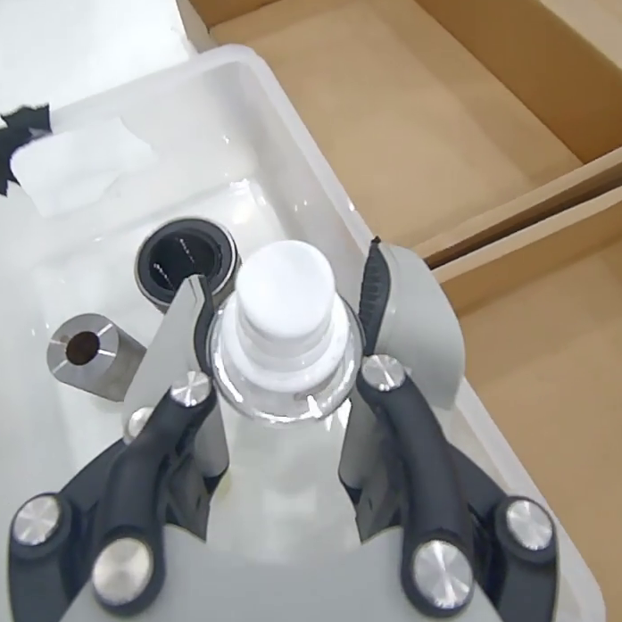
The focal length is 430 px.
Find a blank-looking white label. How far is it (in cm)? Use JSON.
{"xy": [82, 165], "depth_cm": 24.8}
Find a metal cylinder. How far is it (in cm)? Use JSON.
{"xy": [89, 360], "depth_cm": 22.6}
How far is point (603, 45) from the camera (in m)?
0.263
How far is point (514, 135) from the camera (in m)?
0.313
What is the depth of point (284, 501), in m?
0.229
